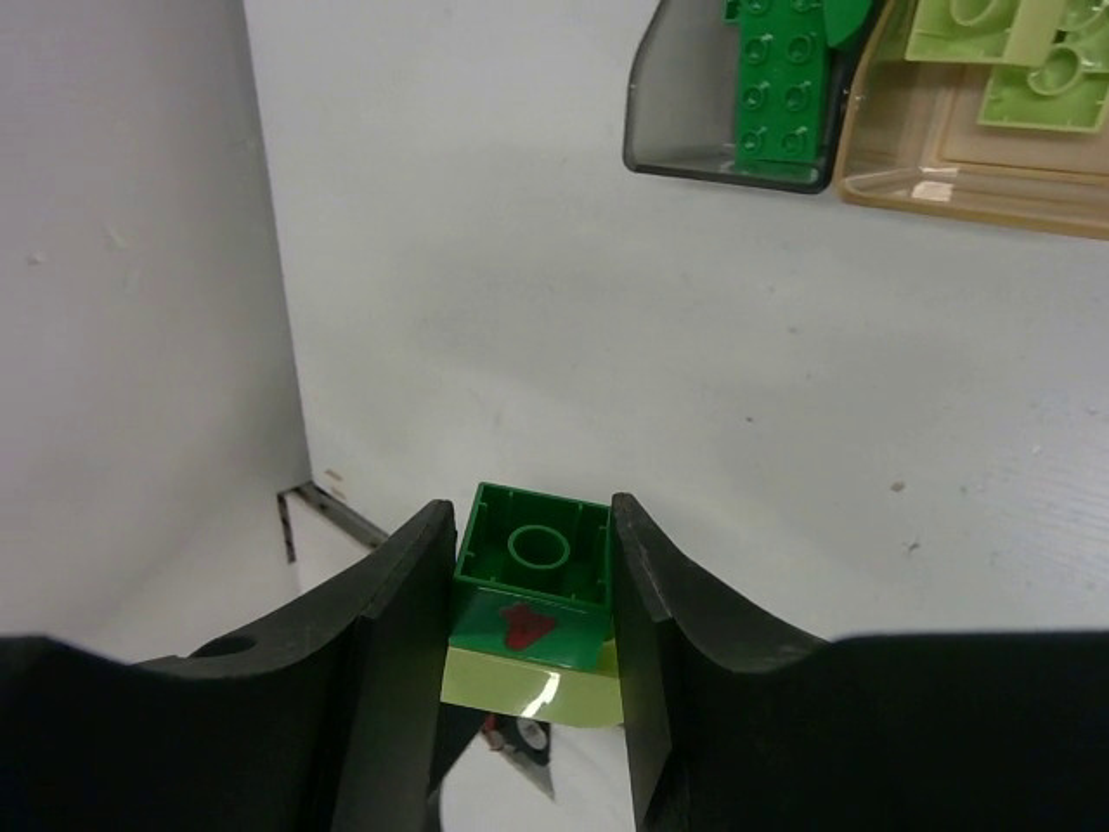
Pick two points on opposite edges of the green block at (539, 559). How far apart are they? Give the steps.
Physical size ~ 3.5 cm
Opposite edges: (522, 657), (551, 495)
Size in pixels = sqrt((551 - 522)**2 + (657 - 495)**2) = 165 px
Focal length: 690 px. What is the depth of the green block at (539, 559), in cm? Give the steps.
Distance = focal length * physical size / size in pixels = 690 * 3.5 / 165 = 14.6 cm
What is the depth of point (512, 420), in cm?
44.5
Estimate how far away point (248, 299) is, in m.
0.679
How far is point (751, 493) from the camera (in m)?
0.336
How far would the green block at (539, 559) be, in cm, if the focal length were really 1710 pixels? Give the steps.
Distance = focal length * physical size / size in pixels = 1710 * 3.5 / 165 = 36.3 cm
